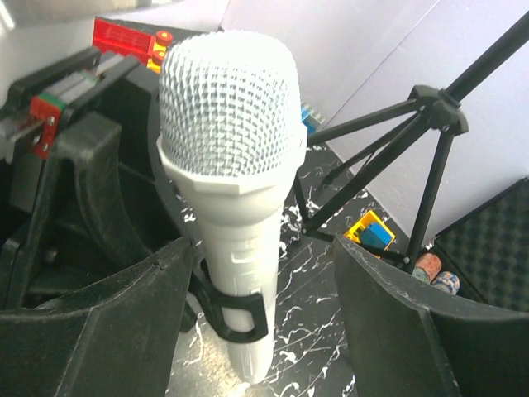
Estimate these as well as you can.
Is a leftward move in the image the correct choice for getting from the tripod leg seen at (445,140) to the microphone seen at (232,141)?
yes
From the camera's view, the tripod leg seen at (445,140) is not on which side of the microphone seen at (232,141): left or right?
left
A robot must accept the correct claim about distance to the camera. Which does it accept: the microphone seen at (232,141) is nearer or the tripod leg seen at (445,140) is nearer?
the microphone is nearer
